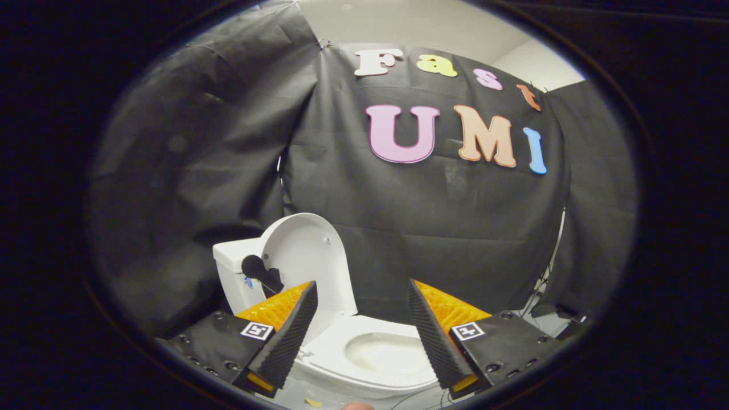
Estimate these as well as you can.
does the tank at pixel (230, 267) sit closer to the lens than the point at (445, 159) does
A) Yes B) No
Answer:
A
The point at (229, 230): less than 20 cm from camera?
A) No B) Yes
Answer:
A
Is the point at (424, 278) at less than 40 cm from the camera?
A) Yes B) No
Answer:
B
How far off is the point at (439, 238) from whoever took this picture?
A) 45 cm B) 71 cm
Answer:
B
Straight-line distance, the point at (445, 159) to the tank at pixel (230, 267)?
A) 80 cm B) 140 cm
Answer:
A
Between the point at (439, 238) and the point at (490, 236), how far is it?
A) 25 cm B) 10 cm C) 16 cm D) 39 cm
Answer:
A
What's the distance to the point at (387, 235) from the camera position?
A) 37 cm B) 74 cm
Answer:
B
